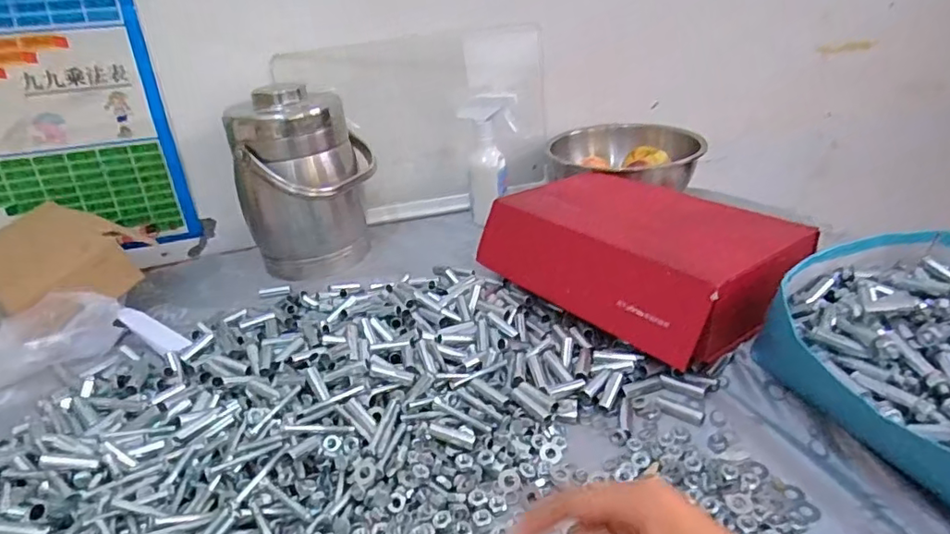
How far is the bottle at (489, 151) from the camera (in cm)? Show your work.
Edges: (478, 93), (484, 224)
Physical span ≈ 18.9 cm
Span in the image = √((484 - 478)² + (224 - 93)²) = 131 px
Focal length ≈ 570 px
Distance = focal length × physical span / span in the image = 570 × 18.9 / 131 = 82.2 cm
